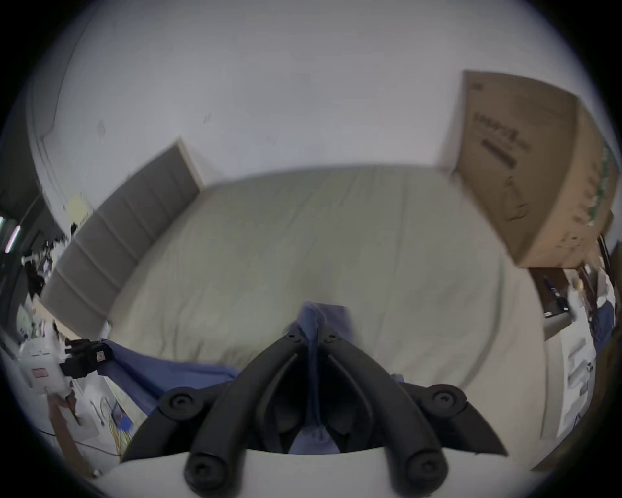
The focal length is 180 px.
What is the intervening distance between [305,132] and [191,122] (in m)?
0.673

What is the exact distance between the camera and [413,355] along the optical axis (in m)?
0.265

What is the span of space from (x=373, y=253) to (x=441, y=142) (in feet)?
2.288

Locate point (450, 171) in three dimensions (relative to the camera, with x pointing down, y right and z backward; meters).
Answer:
(-0.377, 0.671, -0.671)

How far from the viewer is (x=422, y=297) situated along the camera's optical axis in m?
0.335

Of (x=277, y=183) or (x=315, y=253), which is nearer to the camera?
(x=315, y=253)

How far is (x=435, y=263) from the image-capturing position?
38.0 centimetres

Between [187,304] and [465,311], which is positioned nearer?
[465,311]

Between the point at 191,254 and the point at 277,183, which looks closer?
the point at 191,254

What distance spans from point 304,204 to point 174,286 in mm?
535

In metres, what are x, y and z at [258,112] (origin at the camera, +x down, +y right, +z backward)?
(-0.642, -0.247, -0.694)

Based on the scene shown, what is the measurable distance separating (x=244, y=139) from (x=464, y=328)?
43.97 inches

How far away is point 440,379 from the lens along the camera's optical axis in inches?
8.60

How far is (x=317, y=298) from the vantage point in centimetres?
38.8

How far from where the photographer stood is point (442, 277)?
352 millimetres

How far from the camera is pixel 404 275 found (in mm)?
381

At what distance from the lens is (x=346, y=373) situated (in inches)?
2.47

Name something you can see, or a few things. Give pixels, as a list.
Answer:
- cardboard box (524, 161)
